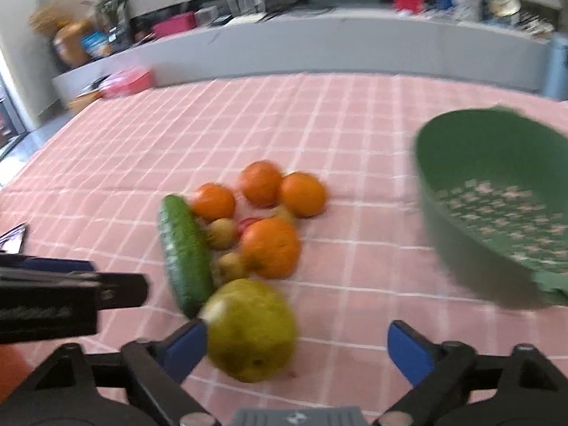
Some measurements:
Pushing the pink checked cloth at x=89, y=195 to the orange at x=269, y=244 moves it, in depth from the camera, closer
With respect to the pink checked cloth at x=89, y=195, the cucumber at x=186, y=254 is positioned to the right in the frame.
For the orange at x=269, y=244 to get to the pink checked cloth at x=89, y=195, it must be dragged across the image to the left.
